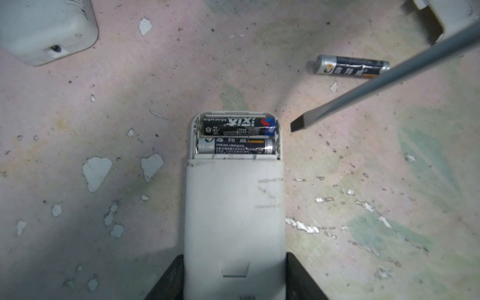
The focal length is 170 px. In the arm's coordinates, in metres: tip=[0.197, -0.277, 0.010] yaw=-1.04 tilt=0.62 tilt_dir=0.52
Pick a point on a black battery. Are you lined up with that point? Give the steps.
Black battery: pixel (235, 126)
Spot straight below the gripper: (232, 261)
Offset right in the picture: about 0.002 m
Offset up in the picture: about 0.069 m
Picture right, in the arm's axes = (cos(yaw), sin(yaw)) = (cos(-1.04), sin(-1.04)) = (0.506, -0.862)
Picture up, in the arm's axes = (-sin(yaw), cos(yaw)) = (0.862, 0.506)
Move = offset right * picture right + offset up * picture up = 0.002 * (0.506, -0.862) + 0.069 * (0.862, 0.506) = (0.060, 0.033) m
Target = tip + move = (0.197, -0.277) + (0.060, 0.033) = (0.257, -0.244) m
Length of the move = sqrt(0.060^2 + 0.033^2) = 0.068 m
Lined up (within 0.02 m)? 0.068 >= 0.02, so no
